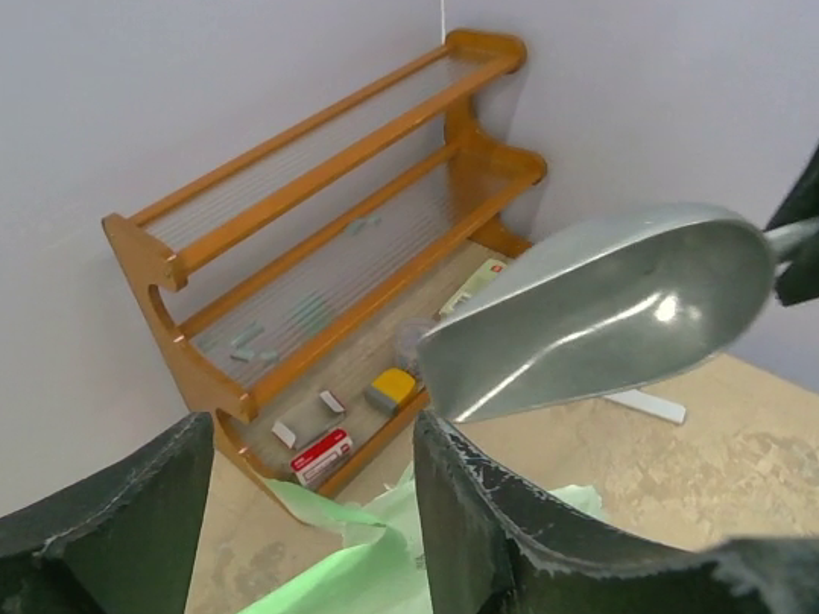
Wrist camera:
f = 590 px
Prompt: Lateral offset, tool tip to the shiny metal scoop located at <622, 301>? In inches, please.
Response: About 5.0in right.

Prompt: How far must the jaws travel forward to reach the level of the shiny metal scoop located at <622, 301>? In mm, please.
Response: 94mm along the approach axis.

